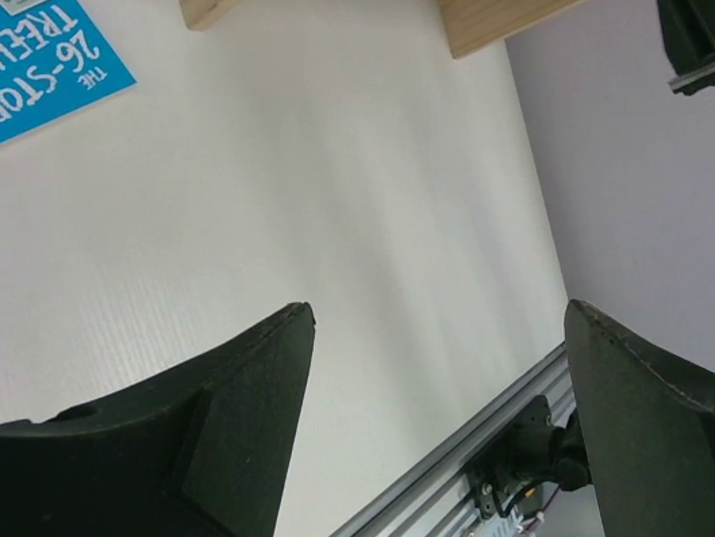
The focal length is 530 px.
1. hmm, the bright blue book... left of my hand or right?
Left
